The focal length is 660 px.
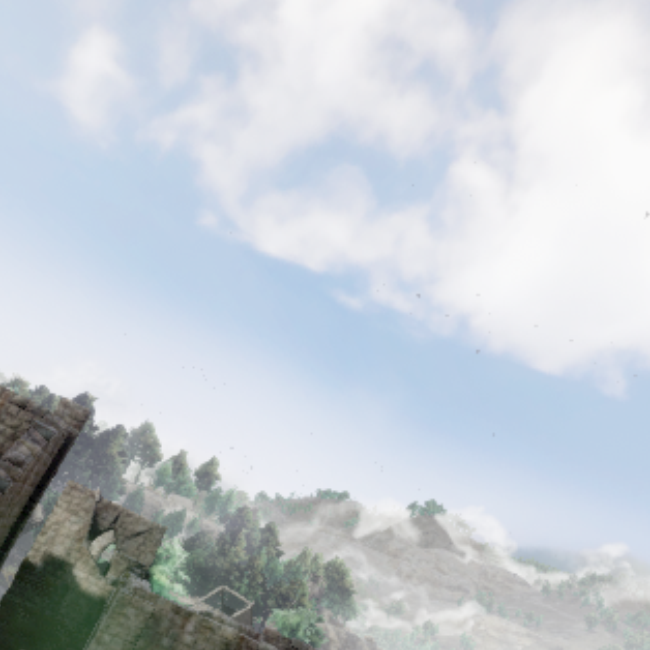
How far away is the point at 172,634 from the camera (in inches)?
845

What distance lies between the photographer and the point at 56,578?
33.0 metres

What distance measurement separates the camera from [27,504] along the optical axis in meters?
27.1

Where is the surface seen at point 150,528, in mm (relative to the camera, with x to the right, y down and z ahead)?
(-11143, 13194, 40131)

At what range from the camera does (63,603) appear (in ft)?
107

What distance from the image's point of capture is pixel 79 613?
107 feet

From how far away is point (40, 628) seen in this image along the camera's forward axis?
105ft

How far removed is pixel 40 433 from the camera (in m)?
24.2

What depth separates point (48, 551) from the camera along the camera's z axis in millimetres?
33339

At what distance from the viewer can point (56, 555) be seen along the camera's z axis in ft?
110
